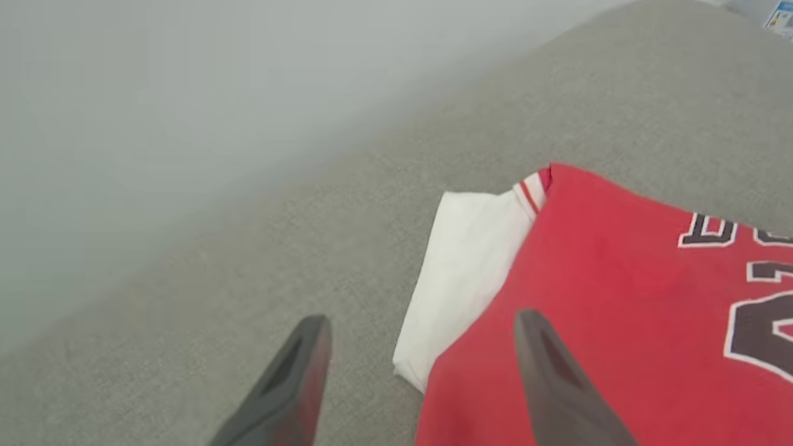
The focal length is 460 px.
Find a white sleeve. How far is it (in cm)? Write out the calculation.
Position in the image: (484, 220)
Endpoints: (425, 256), (497, 292)
Apparent span = sqrt((497 - 425)**2 + (292 - 256)**2) = 80 px
Actual span ~ 4.6 cm
Distance = focal length * actual span / apparent span = 460 * 4.6 / 80 = 26.4 cm
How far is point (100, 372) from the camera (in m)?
0.244
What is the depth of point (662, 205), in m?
0.279
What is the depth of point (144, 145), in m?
0.364
